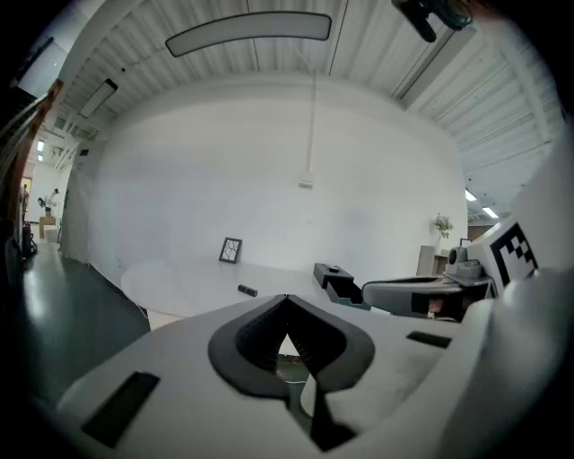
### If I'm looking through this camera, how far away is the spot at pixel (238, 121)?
Approximately 0.86 meters.

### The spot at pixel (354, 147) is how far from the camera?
I'd say 0.84 meters.

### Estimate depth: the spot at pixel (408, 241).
The spot at pixel (408, 241) sits about 0.82 meters away.

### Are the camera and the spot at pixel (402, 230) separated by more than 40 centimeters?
Yep

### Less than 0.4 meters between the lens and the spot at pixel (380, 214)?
Nope

